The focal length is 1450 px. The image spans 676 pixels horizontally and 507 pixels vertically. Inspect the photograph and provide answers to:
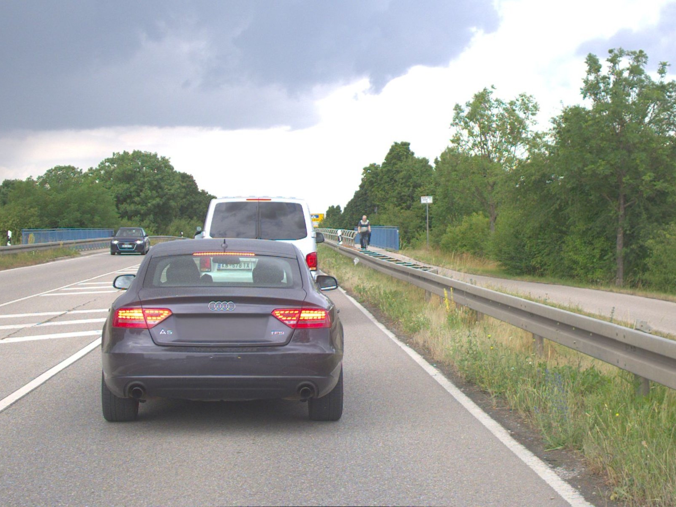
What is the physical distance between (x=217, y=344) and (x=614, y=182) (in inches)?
1105

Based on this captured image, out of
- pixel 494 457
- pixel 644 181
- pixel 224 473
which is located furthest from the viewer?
pixel 644 181

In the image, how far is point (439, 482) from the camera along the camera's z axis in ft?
28.3

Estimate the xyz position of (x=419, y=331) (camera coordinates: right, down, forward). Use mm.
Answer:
(1111, 1058, 19800)

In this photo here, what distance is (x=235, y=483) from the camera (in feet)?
28.0

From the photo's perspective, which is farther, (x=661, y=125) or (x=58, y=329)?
(x=661, y=125)

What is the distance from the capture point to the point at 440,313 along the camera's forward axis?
21.0m

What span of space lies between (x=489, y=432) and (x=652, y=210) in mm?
26614

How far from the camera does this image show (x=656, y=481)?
7642 mm

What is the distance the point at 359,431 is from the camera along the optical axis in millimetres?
10791

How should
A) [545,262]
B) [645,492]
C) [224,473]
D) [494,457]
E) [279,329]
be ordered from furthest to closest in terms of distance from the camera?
1. [545,262]
2. [279,329]
3. [494,457]
4. [224,473]
5. [645,492]

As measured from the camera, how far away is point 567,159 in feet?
122

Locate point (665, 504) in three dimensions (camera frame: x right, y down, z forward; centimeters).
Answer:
(164, 125, 728)

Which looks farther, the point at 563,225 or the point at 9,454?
the point at 563,225

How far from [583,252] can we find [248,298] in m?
29.4

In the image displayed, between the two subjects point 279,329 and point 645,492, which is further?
point 279,329

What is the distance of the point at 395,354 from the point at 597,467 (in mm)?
8241

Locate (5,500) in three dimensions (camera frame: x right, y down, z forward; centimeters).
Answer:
(-185, 137, 805)

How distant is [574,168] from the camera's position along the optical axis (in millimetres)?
35905

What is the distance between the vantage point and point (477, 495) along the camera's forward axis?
8.20m

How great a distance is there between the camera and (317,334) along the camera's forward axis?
10335 millimetres

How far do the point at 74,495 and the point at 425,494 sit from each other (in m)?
2.01

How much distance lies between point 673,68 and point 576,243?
6.00m
